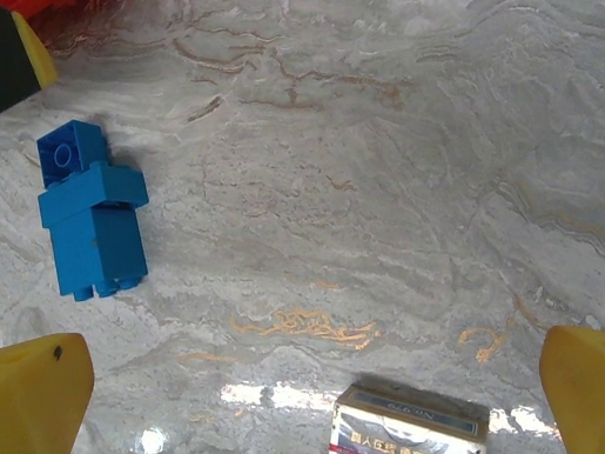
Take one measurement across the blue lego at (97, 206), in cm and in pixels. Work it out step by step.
True span ≈ 5.5 cm
Edges: (42, 216), (147, 199)
Apparent span = √((147 − 42)² + (216 − 199)²) = 106 px
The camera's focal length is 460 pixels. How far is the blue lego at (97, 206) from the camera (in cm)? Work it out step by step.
Distance = focal length × true span / apparent span = 460 × 5.5 / 106 = 23.9 cm
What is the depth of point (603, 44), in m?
0.18
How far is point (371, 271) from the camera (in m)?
0.21
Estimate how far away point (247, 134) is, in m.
0.24
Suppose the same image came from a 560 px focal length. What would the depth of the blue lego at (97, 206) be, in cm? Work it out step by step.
Distance = focal length × true span / apparent span = 560 × 5.5 / 106 = 29.1 cm
